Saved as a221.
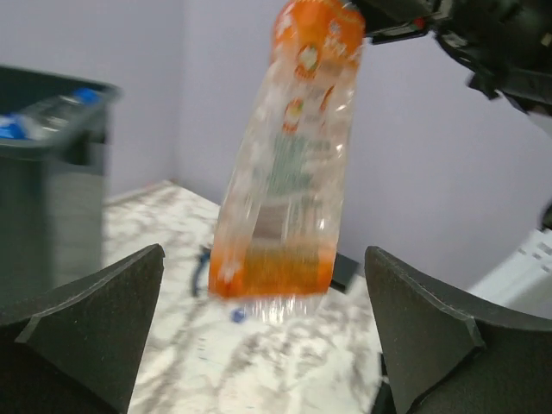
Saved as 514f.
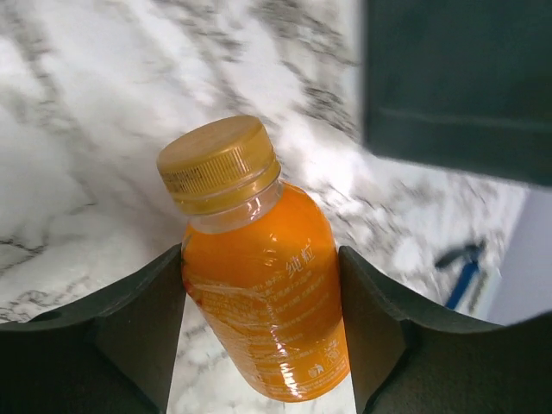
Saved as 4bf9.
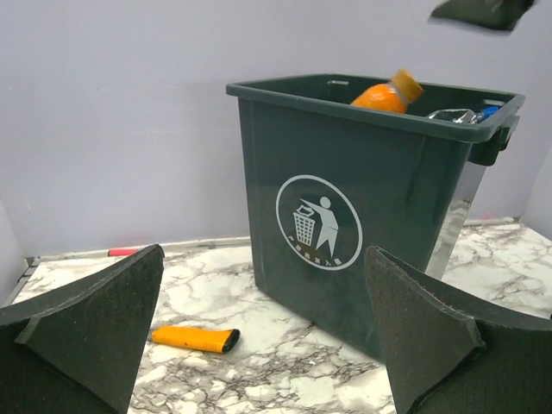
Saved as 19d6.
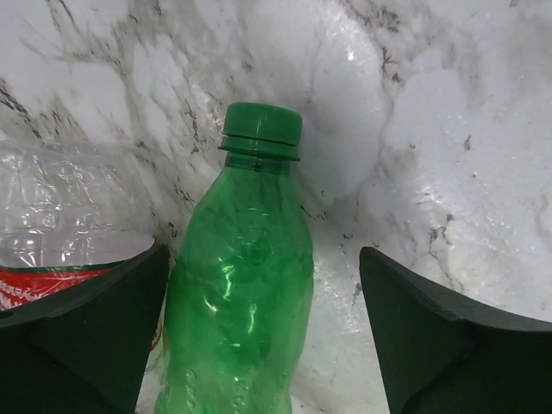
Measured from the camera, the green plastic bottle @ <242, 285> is 4 in away.
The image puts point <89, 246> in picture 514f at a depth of 6 in.
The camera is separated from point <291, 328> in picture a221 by 24 in.
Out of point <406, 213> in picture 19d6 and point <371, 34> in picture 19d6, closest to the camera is point <371, 34> in picture 19d6.
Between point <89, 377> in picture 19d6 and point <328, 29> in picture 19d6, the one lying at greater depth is point <328, 29> in picture 19d6.
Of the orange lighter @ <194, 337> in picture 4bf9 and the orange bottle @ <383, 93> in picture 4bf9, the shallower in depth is the orange bottle.
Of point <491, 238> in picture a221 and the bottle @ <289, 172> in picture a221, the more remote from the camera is point <491, 238> in picture a221.
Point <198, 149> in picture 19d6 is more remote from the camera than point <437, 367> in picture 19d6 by 3 in.
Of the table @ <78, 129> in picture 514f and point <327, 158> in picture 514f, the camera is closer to the table @ <78, 129> in picture 514f.
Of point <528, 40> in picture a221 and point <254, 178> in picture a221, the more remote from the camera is point <528, 40> in picture a221.
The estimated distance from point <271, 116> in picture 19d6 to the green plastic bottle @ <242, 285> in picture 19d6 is 2 in.
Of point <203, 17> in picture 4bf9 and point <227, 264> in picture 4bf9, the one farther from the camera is point <227, 264> in picture 4bf9.
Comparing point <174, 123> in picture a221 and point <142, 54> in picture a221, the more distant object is point <174, 123> in picture a221.
